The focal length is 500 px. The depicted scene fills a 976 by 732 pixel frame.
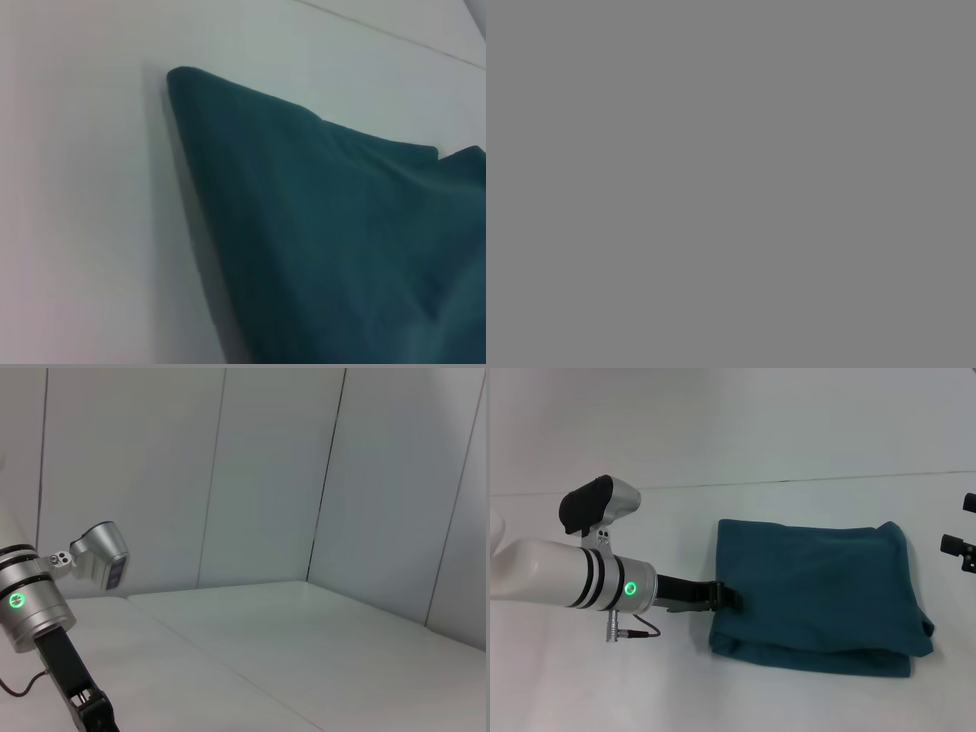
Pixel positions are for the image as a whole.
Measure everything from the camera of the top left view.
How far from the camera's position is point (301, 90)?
342 mm

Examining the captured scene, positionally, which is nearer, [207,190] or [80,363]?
[80,363]

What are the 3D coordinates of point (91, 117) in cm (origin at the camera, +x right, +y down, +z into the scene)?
(-6.6, -2.8, 21.9)

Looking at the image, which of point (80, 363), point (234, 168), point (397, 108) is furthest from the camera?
point (397, 108)

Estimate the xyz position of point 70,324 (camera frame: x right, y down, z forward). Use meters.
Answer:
(-0.059, 0.049, 0.173)

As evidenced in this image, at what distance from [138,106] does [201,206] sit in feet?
0.186

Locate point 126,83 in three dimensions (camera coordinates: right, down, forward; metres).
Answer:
(-0.056, -0.048, 0.242)

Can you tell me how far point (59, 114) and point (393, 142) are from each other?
0.820ft

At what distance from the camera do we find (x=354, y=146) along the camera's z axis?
1.109ft

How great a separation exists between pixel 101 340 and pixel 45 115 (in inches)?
3.69

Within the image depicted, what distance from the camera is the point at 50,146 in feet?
0.654

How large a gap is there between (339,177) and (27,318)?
0.635 ft

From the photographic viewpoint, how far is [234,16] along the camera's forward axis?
13.00 inches

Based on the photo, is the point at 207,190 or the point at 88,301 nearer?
the point at 88,301

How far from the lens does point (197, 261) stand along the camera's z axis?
0.716 ft

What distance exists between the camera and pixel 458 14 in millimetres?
686

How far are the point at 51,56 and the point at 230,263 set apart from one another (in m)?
0.123

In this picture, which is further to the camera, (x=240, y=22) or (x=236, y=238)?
(x=240, y=22)

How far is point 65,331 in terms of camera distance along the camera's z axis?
170mm

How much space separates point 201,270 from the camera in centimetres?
21.7

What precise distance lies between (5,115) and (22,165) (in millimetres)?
22

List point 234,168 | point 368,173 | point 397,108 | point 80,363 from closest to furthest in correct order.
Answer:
point 80,363, point 234,168, point 368,173, point 397,108

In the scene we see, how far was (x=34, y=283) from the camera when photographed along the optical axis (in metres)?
0.172
